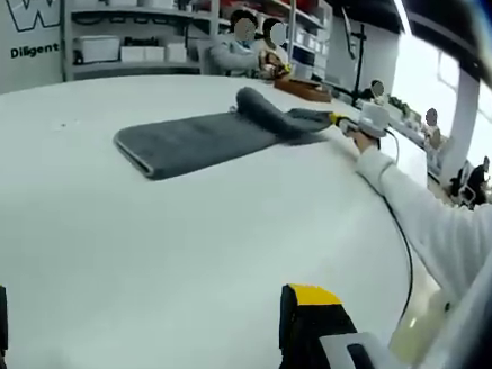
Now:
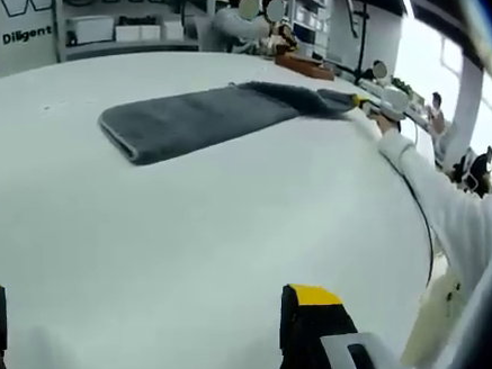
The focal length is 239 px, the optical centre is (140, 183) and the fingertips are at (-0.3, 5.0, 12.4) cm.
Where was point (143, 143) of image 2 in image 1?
[156, 160]
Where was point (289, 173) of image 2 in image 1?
[283, 189]
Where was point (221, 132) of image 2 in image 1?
[224, 152]
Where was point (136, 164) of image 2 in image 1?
[151, 179]
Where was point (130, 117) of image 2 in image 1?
[142, 137]
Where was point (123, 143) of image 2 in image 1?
[139, 160]
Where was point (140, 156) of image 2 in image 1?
[155, 173]
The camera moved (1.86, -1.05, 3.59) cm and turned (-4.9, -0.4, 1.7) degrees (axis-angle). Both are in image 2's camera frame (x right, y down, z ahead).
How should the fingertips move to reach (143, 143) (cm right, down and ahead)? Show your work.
Same point in image 1: (156, 160)
Lens distortion: small
With the camera's turn undone = (156, 160) rotated by (4.9, 0.4, -1.7) degrees = (157, 139)
Parallax in x = 157 − 143 = 14 px
Pixels from centre = 157 − 140 = 17 px
Depth = (focal length × move right − pixels from centre × move ahead) / parallax = (239 × 1.86 − 17 × 3.59) / 14 = (444.54 − 61.03) / 14 = 383.51 / 14 = 27.4 cm
Right of the camera = (x − centre x) × depth / focal length = (143 − 140) × 27.4 / 239 = 0.3 cm
Down from the camera = (y − centre y) × depth / focal length = (143 − 183) × 27.4 / 239 = -4.6 cm
From the fingertips = (right, down, depth) − fingertips = (0.3, -4.6, 27.4) − (-0.3, 5.0, 12.4) = (0.6, -9.6, 15.0) cm
Would the fingertips close on that exact spot? no
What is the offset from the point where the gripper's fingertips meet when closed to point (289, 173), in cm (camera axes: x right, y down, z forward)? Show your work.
Same point in image 1: (283, 189)
Lens distortion: too large to triangulate
Estimated depth ≈ 25.1 cm
Right of the camera ≈ 18.2 cm
Down from the camera ≈ -1.2 cm
From the fingertips = (right, down, depth) − fingertips = (18.2, -1.2, 25.1) − (-0.3, 5.0, 12.4) = (18.5, -6.2, 12.7) cm
Would the fingertips close on that exact spot? no
